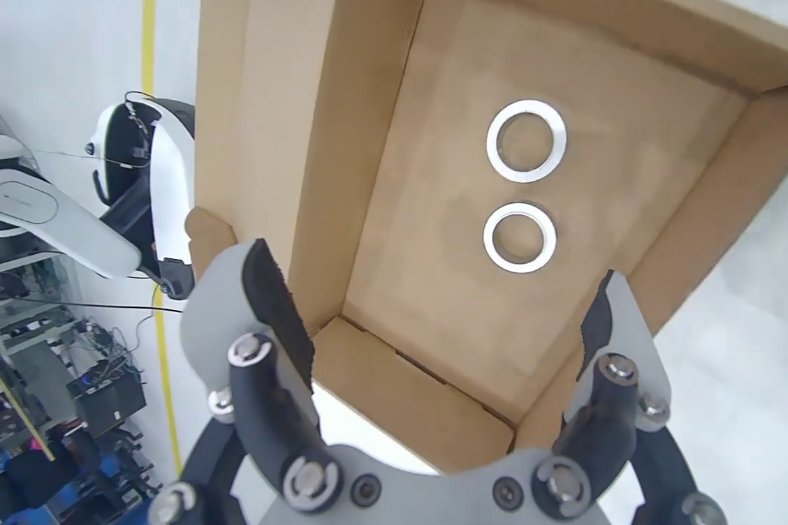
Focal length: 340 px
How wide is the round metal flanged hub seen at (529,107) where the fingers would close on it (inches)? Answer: 1.9
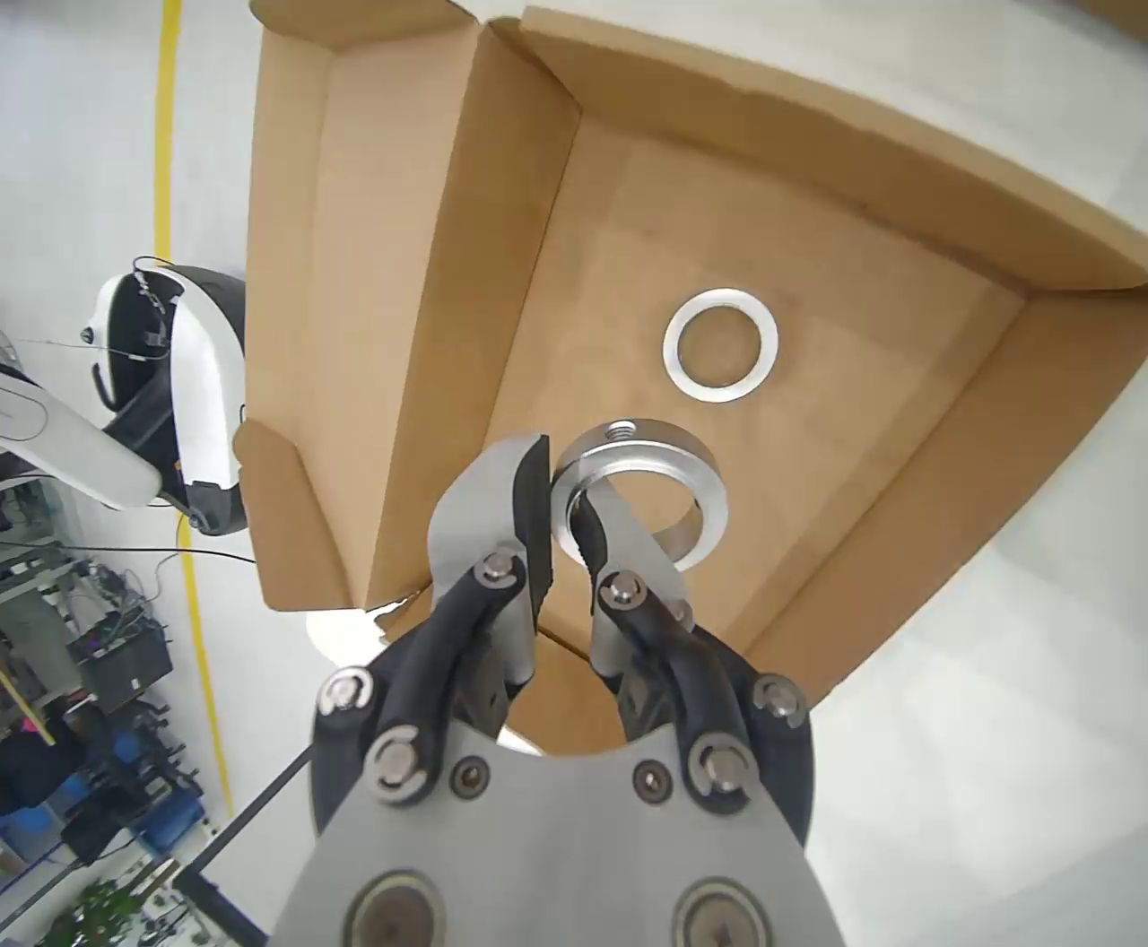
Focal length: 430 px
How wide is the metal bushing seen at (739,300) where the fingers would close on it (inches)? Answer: 1.9
